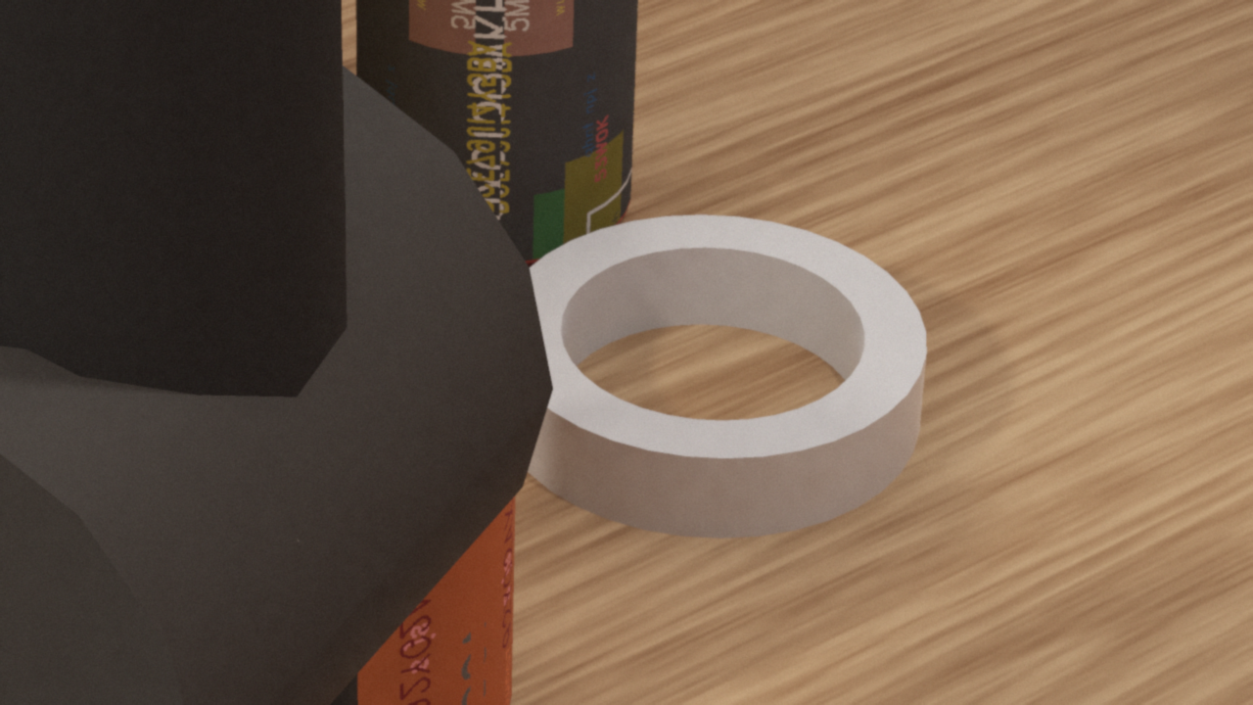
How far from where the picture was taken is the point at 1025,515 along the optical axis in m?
0.987

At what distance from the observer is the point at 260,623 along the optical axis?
2.059 ft

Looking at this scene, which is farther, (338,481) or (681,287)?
(681,287)

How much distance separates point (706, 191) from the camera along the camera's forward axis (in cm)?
110.4

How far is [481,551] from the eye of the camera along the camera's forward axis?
86.5 cm

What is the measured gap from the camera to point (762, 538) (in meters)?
0.977

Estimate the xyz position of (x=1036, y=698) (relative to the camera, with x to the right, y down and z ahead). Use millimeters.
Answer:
(94, 80, 930)

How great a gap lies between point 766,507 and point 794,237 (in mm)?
97

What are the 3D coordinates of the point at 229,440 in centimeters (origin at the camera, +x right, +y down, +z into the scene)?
(-6.2, 1.4, 62.7)

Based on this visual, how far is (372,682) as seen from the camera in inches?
34.03

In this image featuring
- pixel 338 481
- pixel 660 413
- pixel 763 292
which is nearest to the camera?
pixel 338 481

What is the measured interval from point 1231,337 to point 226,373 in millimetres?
480

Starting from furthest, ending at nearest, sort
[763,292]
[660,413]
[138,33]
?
[763,292]
[660,413]
[138,33]

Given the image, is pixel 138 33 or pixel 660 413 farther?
pixel 660 413

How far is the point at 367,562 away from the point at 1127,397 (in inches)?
16.26

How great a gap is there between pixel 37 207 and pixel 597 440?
1.246 feet

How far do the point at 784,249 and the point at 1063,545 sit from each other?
0.115m

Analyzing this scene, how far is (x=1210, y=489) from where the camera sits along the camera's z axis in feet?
3.276

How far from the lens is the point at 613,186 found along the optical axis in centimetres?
107.1

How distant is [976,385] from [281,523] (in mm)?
427

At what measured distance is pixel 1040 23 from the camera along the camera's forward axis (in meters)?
1.185

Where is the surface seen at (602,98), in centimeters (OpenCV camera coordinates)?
(-0.6, -6.6, 104.9)

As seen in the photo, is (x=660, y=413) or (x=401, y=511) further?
(x=660, y=413)
